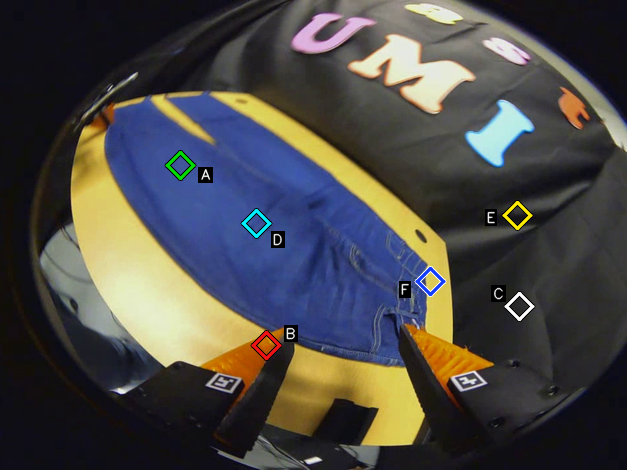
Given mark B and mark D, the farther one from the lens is mark D.
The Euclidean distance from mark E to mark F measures 21.1 inches.
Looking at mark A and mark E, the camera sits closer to mark A.
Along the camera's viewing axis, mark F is 17.1 inches out.
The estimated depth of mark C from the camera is 16.5 inches.
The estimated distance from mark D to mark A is 6.8 inches.
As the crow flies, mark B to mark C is 33.1 inches.
